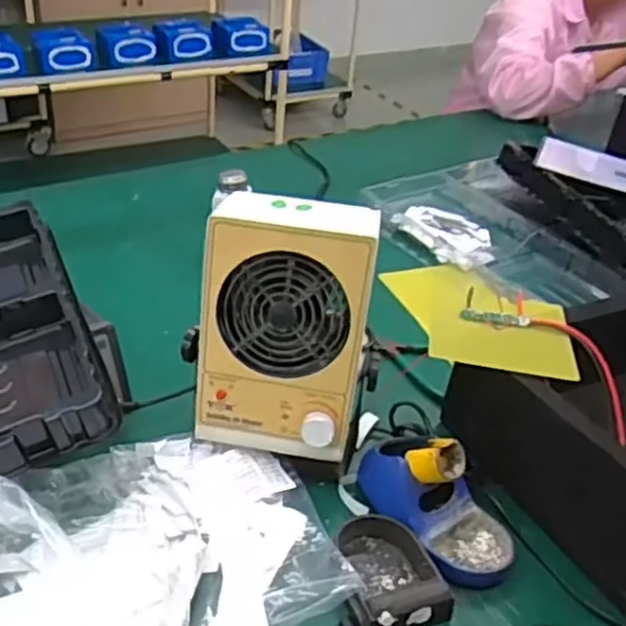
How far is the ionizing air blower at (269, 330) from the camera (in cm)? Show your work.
Endpoints: (306, 200), (258, 451)
Physical span ≈ 23.8 cm
Span in the image = √((306 − 258)² + (451 − 200)²) = 256 px
Focal length ≈ 720 px
Depth = focal length × physical span ÷ span in the image = 720 × 23.8 ÷ 256 = 66.9 cm
